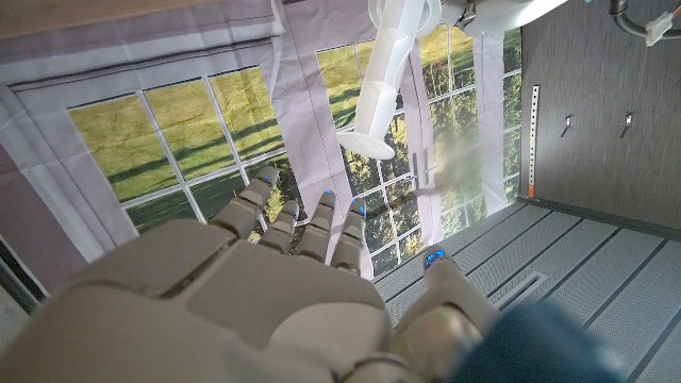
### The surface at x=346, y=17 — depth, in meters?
~0.6 m

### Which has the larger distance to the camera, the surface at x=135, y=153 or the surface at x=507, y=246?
the surface at x=507, y=246

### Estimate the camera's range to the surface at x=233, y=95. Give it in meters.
~0.6 m

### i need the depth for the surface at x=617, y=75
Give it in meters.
~1.4 m

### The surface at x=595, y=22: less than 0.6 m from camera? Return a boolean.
false

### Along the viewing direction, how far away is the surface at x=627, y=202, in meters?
~1.6 m

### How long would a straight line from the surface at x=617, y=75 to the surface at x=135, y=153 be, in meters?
~2.3 m

